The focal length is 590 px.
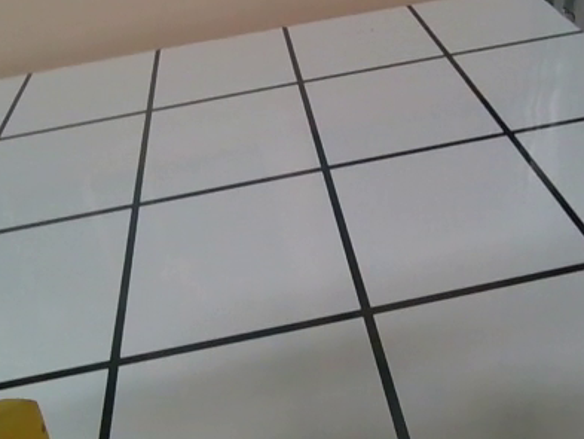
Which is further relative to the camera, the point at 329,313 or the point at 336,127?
the point at 336,127

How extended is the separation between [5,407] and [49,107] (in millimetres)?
358

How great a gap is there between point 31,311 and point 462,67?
0.921ft

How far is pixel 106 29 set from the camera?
18.07 inches

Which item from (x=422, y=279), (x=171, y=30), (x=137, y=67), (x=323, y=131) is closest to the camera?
(x=422, y=279)

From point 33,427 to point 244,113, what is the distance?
0.939 ft

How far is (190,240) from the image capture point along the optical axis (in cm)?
27.9

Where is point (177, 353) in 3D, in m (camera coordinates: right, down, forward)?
(-0.044, 0.051, 0.229)

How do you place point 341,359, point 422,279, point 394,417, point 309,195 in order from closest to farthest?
point 394,417 → point 341,359 → point 422,279 → point 309,195

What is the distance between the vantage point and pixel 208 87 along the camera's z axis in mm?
397

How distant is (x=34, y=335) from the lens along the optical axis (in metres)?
0.247

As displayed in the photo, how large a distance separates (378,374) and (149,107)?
252mm

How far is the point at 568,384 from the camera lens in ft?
0.627

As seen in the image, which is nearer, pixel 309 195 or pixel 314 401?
pixel 314 401

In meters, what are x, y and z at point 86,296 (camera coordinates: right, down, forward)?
(-0.089, 0.034, 0.260)

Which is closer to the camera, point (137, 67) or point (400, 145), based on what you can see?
point (400, 145)

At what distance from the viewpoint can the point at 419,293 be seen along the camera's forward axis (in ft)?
0.761

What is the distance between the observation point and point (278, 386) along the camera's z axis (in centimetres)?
21.0

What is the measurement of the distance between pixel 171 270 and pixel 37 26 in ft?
0.946

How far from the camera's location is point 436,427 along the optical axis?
188mm

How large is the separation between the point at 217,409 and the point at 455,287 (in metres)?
0.102

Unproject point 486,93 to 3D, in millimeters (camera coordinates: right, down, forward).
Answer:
(115, -75, 340)

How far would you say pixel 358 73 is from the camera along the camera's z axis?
381 millimetres
